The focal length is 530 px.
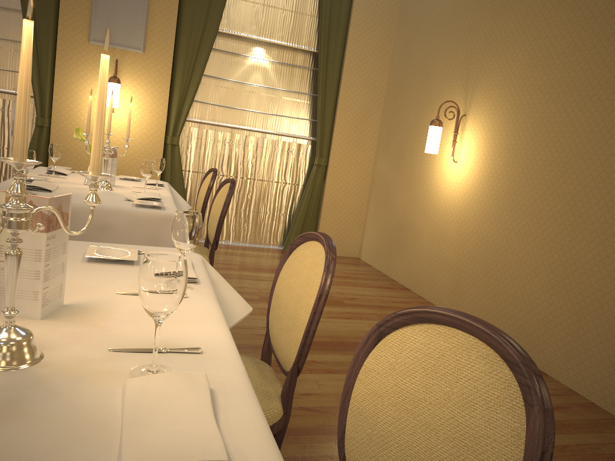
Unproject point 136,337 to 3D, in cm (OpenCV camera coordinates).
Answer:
(-37, 23, 116)

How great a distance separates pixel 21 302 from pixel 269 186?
507cm

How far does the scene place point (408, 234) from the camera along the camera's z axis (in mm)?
5365

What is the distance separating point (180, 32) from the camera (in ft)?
17.9

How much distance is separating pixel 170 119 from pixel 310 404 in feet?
12.8

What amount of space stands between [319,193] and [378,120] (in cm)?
109

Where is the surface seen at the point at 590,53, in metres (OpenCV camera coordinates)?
(1.79, -1.12, 3.38)

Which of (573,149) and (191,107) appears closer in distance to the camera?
(573,149)

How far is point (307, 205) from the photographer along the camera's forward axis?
6192mm

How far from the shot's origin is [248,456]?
785mm

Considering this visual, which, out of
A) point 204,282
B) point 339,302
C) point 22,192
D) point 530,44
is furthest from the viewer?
point 339,302

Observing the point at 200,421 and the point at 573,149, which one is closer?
the point at 200,421

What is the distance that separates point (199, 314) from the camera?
1.36 metres

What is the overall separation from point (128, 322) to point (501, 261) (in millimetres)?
3329

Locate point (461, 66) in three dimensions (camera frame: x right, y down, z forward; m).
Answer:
(1.37, -1.46, 4.74)

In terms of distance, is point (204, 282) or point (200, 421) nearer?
point (200, 421)

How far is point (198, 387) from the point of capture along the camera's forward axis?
3.00 feet

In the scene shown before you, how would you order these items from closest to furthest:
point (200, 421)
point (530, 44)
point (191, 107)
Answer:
point (200, 421) → point (530, 44) → point (191, 107)

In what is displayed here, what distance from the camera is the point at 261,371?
1.71 meters

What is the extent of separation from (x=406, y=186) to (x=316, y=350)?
2702 mm

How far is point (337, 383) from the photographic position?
2.85 m

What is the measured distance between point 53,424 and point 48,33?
207 inches

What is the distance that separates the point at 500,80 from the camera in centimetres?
420
